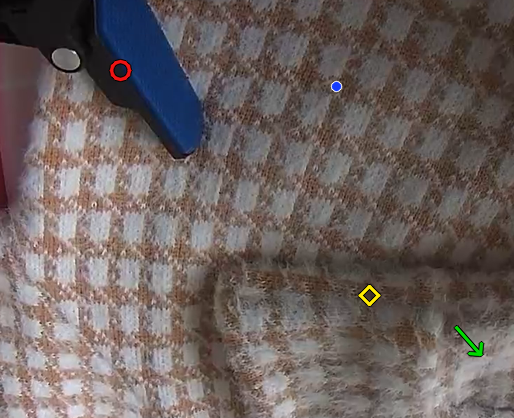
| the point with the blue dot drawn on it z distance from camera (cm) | 10.5 |
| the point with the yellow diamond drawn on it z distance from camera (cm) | 11.3 |
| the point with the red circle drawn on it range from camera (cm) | 8.4 |
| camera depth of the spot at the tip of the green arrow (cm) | 10.6 |
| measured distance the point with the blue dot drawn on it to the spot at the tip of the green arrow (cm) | 8.5 |
